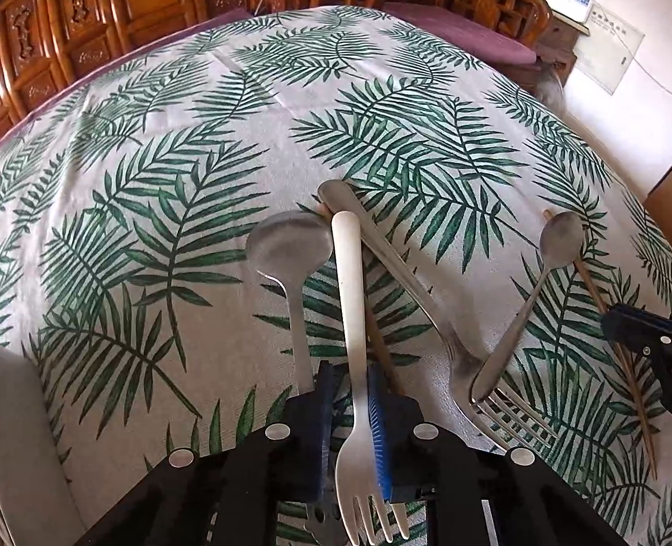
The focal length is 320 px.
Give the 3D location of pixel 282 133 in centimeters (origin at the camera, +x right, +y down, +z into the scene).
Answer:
(-3.8, -9.9, 20.7)

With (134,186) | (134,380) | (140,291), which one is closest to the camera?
(134,380)

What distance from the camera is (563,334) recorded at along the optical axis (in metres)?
0.140

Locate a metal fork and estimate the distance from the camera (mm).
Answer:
[402, 271], 154 mm

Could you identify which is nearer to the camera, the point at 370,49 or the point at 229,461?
the point at 229,461

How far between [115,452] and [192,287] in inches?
3.67

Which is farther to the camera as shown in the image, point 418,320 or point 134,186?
point 134,186

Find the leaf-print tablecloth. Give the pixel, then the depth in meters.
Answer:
(171, 201), 0.174 meters

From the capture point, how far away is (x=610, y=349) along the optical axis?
0.134 meters

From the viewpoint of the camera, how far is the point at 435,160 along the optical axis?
200 mm

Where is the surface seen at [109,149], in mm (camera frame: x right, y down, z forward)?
(-196, -110, 206)

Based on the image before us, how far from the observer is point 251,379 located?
0.126 metres

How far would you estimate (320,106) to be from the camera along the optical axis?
0.745 ft

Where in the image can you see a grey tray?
[6,406]

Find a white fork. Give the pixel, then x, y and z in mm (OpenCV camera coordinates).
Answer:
[350, 303], at (6, 13, 137)

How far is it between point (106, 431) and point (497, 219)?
0.812 feet

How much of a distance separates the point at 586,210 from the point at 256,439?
10.59 inches

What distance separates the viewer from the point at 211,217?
0.168m

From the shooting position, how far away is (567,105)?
1.148 m

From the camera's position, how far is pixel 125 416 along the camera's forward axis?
0.112 meters

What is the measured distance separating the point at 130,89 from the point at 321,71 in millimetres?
229

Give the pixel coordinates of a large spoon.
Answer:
[288,252]
